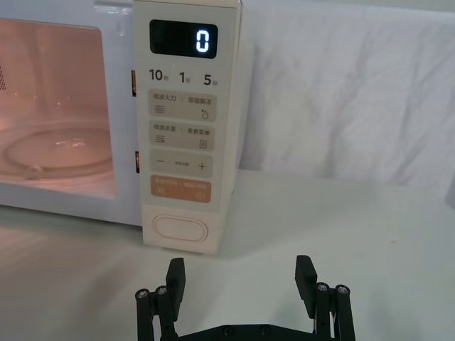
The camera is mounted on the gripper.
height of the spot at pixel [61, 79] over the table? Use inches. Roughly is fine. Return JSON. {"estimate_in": 5}
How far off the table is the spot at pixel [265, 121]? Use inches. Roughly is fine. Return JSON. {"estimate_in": 3}
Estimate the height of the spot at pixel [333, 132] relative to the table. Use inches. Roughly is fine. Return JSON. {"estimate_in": 3}
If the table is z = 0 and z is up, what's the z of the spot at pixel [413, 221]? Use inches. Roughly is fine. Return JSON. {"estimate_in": 0}
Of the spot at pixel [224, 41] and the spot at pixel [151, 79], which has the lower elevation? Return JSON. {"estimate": "spot at pixel [151, 79]"}
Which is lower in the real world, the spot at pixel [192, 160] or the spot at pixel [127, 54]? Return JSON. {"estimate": "spot at pixel [192, 160]"}
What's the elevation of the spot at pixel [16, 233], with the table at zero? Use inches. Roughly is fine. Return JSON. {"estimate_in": 0}
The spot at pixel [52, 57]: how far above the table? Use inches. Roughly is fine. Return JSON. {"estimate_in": 6}
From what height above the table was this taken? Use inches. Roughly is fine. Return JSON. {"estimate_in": 9}
